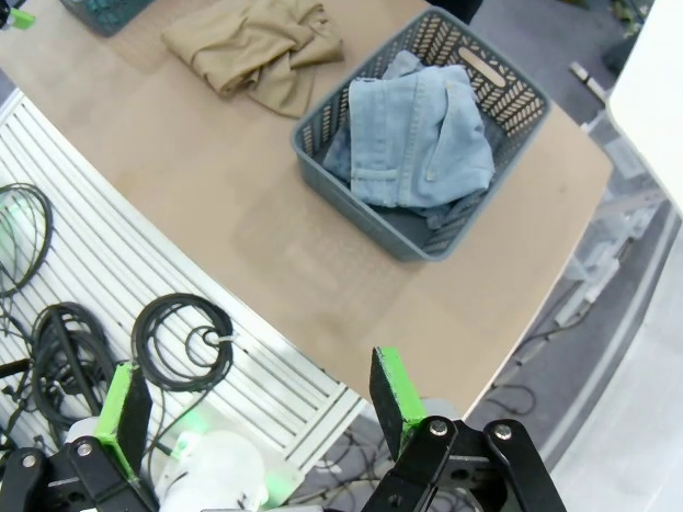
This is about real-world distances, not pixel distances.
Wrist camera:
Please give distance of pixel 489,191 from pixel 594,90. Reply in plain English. I get 182.6cm.
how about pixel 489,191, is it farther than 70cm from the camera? no
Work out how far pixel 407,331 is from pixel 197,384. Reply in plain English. Looks like 37.5cm.
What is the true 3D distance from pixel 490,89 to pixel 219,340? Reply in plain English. Best guess: 60.7cm.
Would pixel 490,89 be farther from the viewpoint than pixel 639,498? no
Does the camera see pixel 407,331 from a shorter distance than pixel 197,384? yes
